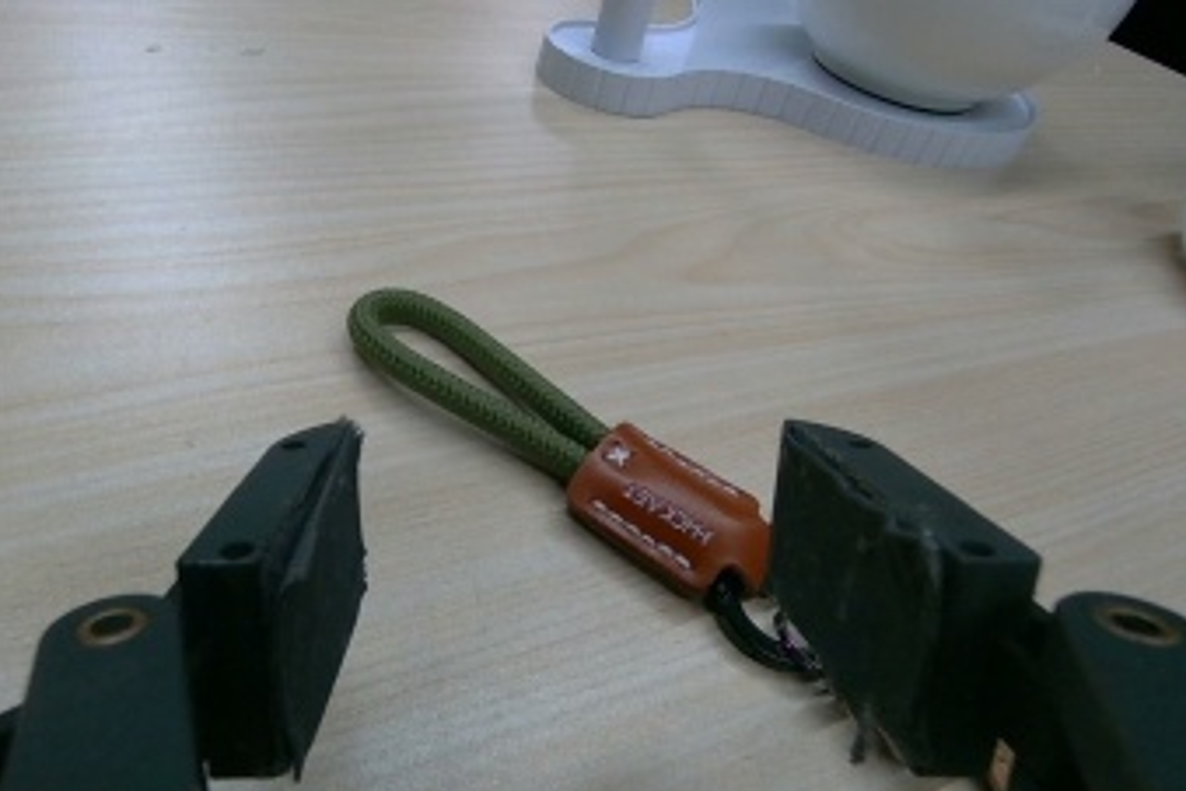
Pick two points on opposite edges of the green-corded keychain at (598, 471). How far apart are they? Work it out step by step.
Real size: about 2.1 cm
Opposite edges: (570, 509), (632, 429)
Size in pixels = sqrt((632 - 570)^2 + (509 - 429)^2) = 101 px
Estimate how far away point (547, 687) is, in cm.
12.4
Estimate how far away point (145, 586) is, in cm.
12.3
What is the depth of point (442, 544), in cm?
14.0
